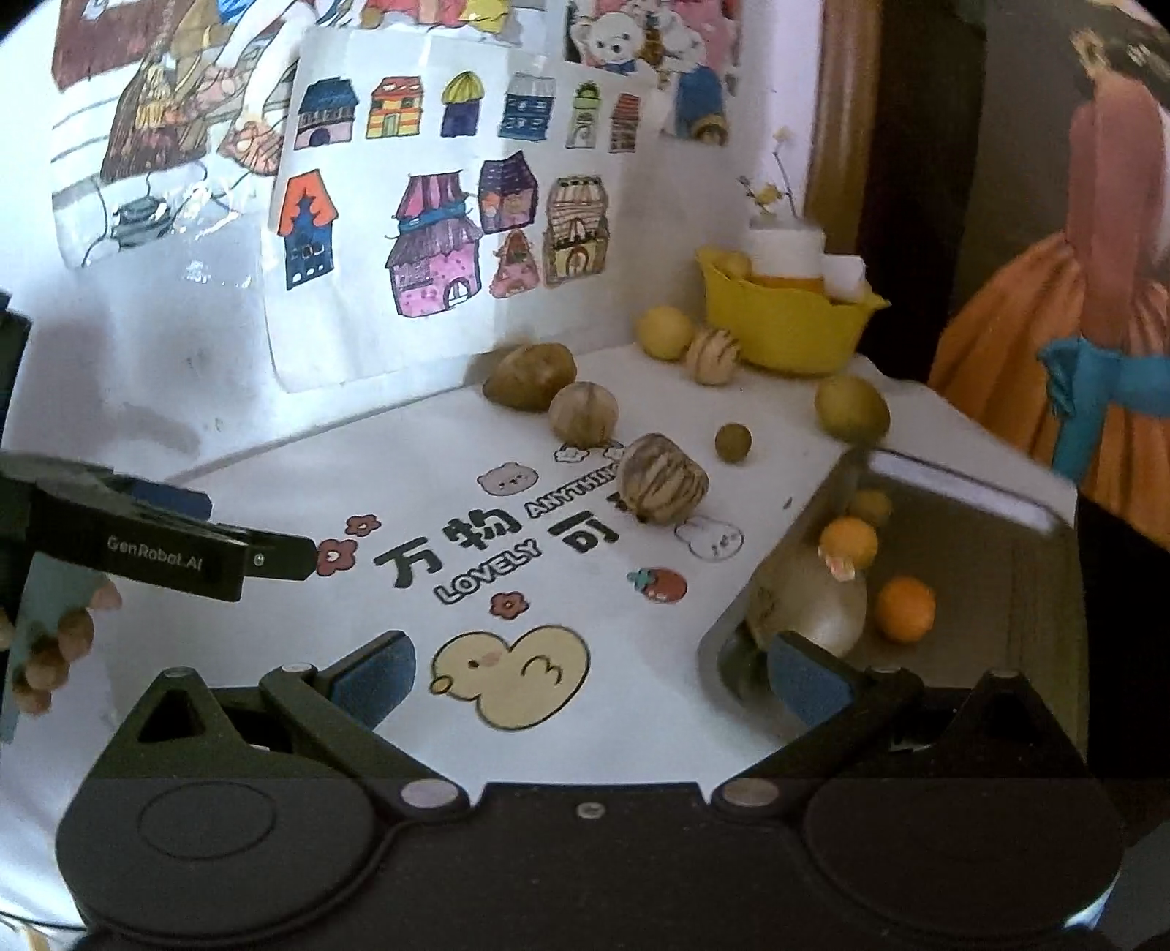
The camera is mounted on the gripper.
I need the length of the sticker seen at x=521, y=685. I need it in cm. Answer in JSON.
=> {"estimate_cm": 7.0}
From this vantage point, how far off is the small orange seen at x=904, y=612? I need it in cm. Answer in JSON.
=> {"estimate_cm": 24.3}
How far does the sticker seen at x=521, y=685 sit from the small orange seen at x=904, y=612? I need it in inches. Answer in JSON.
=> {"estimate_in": 7.6}
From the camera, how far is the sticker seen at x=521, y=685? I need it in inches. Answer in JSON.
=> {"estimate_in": 9.0}
